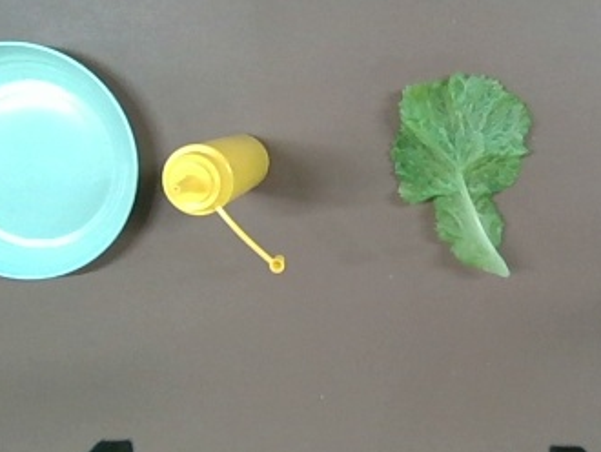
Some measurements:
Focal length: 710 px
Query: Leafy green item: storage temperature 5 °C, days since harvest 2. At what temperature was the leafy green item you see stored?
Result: It was stored at 5 °C.
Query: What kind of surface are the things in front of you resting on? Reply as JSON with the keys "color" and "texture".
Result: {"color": "grayish brown", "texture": "smooth"}
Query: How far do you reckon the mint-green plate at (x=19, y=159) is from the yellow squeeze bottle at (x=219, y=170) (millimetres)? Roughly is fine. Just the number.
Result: 252
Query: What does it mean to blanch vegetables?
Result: Boil briefly, then cool in ice water
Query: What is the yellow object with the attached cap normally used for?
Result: Dispensing sauces or condiments
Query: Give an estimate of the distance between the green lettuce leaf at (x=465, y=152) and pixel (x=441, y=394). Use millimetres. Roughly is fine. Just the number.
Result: 224
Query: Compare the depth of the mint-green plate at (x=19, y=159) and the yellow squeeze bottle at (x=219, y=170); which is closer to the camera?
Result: yellow squeeze bottle
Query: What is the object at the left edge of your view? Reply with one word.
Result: Plate
